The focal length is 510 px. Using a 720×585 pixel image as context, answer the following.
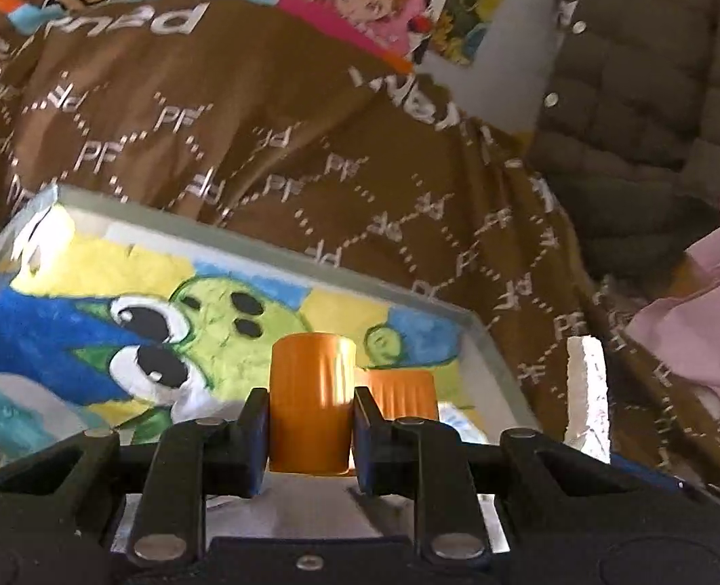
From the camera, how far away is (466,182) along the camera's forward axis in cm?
53.2

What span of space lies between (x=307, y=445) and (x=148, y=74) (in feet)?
1.347

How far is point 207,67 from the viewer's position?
17.38 inches

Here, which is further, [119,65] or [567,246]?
[567,246]

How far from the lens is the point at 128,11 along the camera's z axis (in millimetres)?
468

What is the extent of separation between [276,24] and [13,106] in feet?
1.009

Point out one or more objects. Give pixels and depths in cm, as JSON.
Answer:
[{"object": "orange strap", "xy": [312, 402], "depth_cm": 13.1}]

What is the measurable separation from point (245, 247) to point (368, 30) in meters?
0.727

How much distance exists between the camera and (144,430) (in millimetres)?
235

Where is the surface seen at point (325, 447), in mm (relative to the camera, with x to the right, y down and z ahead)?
(-9, 40, 128)

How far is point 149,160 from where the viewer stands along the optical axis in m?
0.369

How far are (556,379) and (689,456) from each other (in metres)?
0.151

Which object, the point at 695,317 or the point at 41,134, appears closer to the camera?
the point at 41,134

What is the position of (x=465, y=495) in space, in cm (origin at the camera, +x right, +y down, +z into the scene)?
(1.7, 3.3, 7.6)

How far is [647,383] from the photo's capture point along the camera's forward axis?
0.432m

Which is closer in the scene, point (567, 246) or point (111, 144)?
point (111, 144)

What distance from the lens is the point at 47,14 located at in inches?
20.65

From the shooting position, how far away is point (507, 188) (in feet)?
1.851
